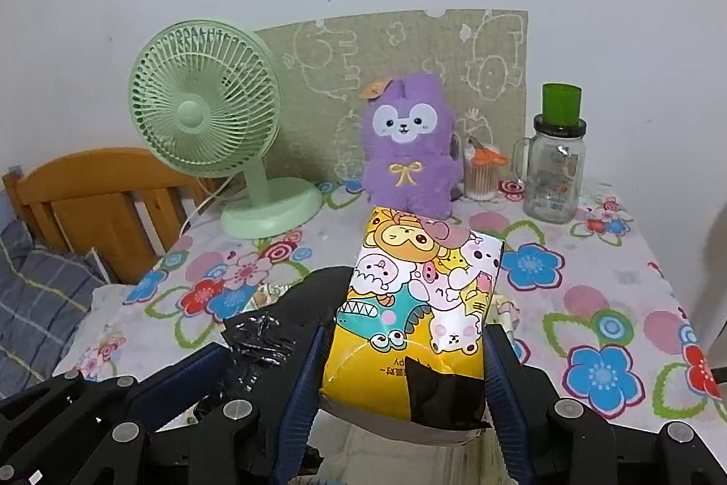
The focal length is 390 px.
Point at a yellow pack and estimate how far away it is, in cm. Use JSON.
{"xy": [406, 345], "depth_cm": 10.6}
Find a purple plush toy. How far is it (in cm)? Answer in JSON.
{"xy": [410, 172], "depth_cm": 52.2}
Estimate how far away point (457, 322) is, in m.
0.115
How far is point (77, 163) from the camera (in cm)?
70.3
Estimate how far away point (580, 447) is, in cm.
6.2
